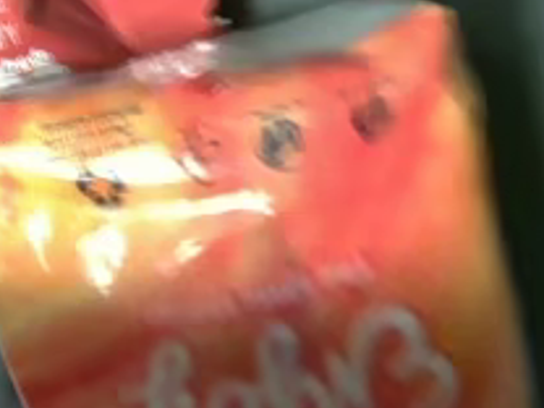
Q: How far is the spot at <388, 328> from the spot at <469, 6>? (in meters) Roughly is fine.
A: About 0.04 m, straight-line.
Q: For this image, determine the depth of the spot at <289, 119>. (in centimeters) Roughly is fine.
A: 8 cm or so.
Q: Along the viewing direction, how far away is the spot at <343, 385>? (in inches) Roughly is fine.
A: Around 3 in.
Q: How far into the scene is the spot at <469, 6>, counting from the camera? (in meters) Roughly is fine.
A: Looks like 0.10 m.
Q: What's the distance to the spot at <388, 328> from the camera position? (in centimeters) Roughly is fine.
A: Approximately 8 cm.
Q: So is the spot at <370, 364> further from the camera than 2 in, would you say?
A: yes
